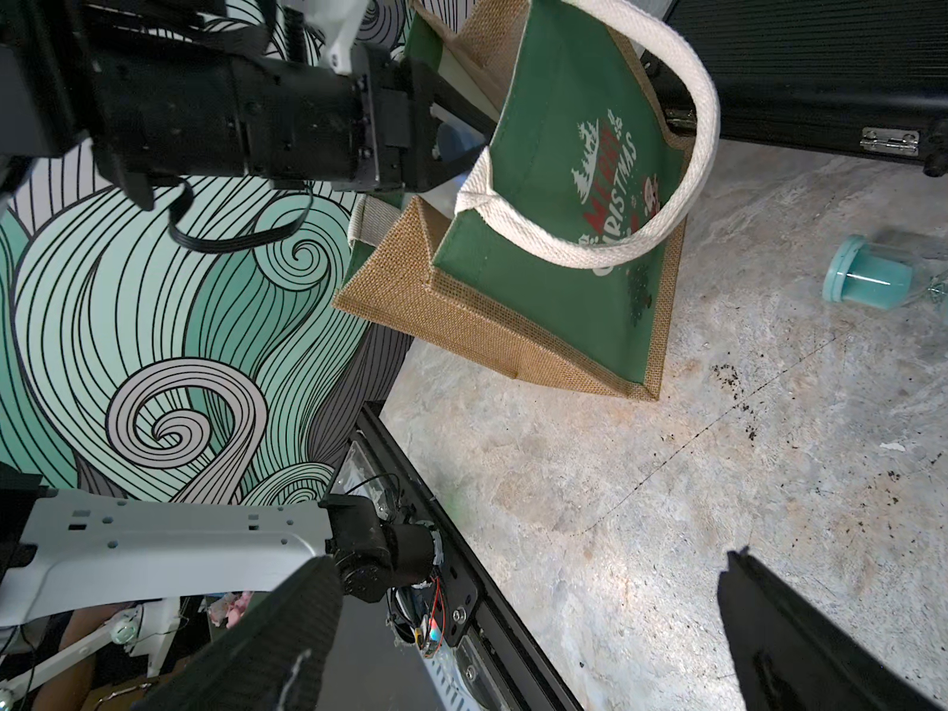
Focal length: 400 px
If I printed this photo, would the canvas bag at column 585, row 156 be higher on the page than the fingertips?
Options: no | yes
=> yes
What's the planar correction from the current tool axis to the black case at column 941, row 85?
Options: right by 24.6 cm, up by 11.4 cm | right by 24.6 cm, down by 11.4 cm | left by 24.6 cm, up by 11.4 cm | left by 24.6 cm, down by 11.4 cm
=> right by 24.6 cm, up by 11.4 cm
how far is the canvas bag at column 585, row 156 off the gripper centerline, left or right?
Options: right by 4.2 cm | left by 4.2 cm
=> right by 4.2 cm
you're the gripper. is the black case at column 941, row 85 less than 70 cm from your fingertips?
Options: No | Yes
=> Yes
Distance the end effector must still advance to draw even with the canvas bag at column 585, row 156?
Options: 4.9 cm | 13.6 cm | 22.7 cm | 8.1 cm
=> 22.7 cm
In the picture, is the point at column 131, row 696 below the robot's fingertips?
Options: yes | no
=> yes
